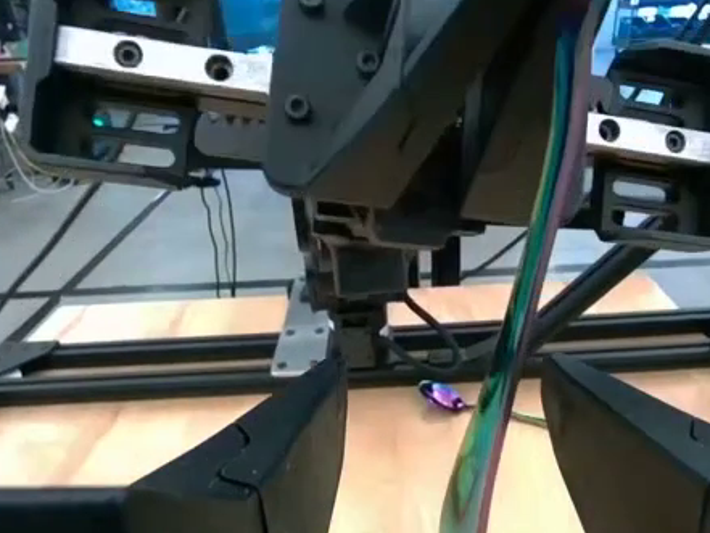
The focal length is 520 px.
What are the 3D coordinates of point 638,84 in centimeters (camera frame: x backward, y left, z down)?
(-16.3, -9.2, -5.9)

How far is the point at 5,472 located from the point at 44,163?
410 mm

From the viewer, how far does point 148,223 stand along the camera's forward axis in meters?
3.17

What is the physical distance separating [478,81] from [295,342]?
43.8 centimetres

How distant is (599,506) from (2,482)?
0.49 m

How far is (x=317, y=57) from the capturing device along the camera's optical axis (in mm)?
128

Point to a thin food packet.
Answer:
[517, 309]

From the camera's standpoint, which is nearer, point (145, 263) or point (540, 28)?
point (540, 28)

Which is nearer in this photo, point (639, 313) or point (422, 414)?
point (422, 414)

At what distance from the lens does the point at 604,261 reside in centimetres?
43.0

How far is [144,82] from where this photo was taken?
140mm

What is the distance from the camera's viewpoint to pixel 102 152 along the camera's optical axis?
5.59 inches

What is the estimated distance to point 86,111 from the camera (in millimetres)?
139

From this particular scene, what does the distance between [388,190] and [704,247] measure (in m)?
0.10

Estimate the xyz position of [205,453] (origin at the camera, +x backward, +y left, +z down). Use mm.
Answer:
(-67, 19, 24)

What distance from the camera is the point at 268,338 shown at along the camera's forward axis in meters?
0.54

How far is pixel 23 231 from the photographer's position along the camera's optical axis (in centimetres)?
319.8

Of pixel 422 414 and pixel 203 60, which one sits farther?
pixel 422 414
